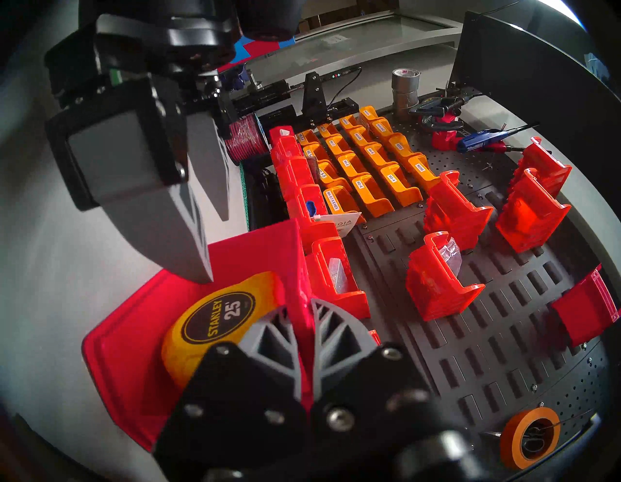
**Question:** Where along the depth axis is pixel (122, 423), counting from the camera? In millimetres, please. Reply in plain English.
**Answer:** Pixel (122, 423) lies at roughly 86 mm from the camera.

**Question:** How far does pixel (107, 260) sit from pixel (495, 380)? In millimetres, please. Reply in plain English.
**Answer:** Taking depth into account, pixel (495, 380) and pixel (107, 260) are 550 mm apart.

**Question:** Quick one: depth of pixel (495, 380)? In millimetres, please. Reply in plain English.
**Answer:** Along the camera's viewing axis, pixel (495, 380) is 341 mm out.

**Question:** How far does pixel (107, 260) lie from the point of view of this shot? In millimetres, please. Reply in plain English.
**Answer:** Looking through the camera, pixel (107, 260) is about 124 mm away.

